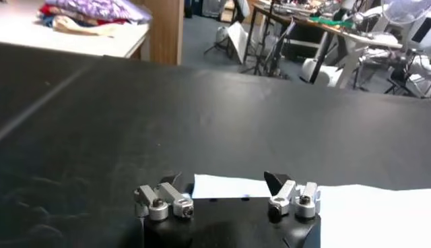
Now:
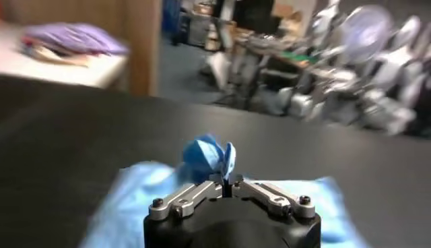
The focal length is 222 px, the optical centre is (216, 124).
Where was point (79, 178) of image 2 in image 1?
[128, 162]
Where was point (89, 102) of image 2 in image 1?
[121, 73]
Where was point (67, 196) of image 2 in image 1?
[119, 185]
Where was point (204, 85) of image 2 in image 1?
[222, 58]
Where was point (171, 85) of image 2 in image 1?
[188, 59]
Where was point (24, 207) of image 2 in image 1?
[73, 199]
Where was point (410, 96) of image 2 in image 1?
out of view
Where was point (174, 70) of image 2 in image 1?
[190, 43]
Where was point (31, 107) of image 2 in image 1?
[60, 81]
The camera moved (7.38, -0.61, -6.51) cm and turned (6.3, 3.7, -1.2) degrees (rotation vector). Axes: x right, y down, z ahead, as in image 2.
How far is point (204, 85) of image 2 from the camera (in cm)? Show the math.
Match in image 1: (222, 58)
Lens distortion: small
Without the rotation = (222, 58) rotated by (-6.3, -3.7, 1.2) degrees = (209, 84)
Shift in x = 209 - 204 = 5 px, too small to triangulate
Depth by eye ≈ 329.2 cm
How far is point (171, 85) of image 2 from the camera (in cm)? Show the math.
Match in image 1: (188, 59)
Lens distortion: small
Without the rotation = (188, 59) rotated by (-6.3, -3.7, 1.2) degrees = (175, 84)
Shift in x = 175 - 171 = 4 px, too small to triangulate
Depth by eye ≈ 300.1 cm
